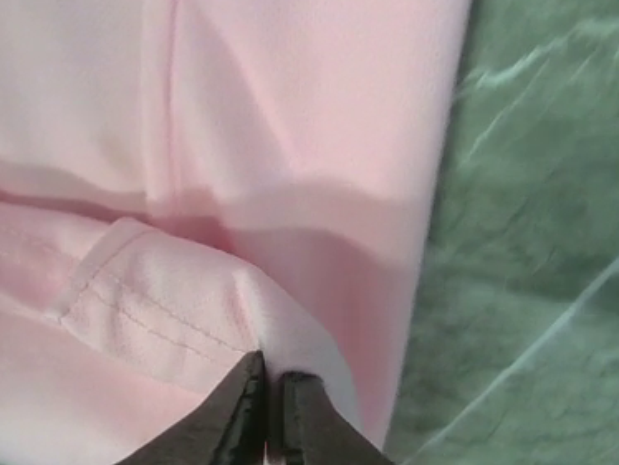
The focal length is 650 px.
What is the distance between the camera and the surface at [320, 234] (inches)? Answer in a sentence.
=> In this image, the depth of the surface at [320, 234] is roughly 7.0 in.
How far off is the surface at [455, 338] from whoever took this picture (inches)? Tell me briefly.
=> The camera depth at the surface at [455, 338] is 7.2 in.
Which of the surface at [497, 71] and the surface at [338, 426] is the camera farther from? Answer in a sentence.
=> Ranking the surface at [497, 71] and the surface at [338, 426] by depth, the farther comes out as the surface at [497, 71].
For this image, determine the depth of the surface at [356, 4]. Use inches. Answer in a sentence.
=> The camera is separated from the surface at [356, 4] by 6.1 in.
The surface at [333, 7] is how far from the camera (inches)? Answer in a sentence.
=> The distance from the camera to the surface at [333, 7] is 6.1 in.
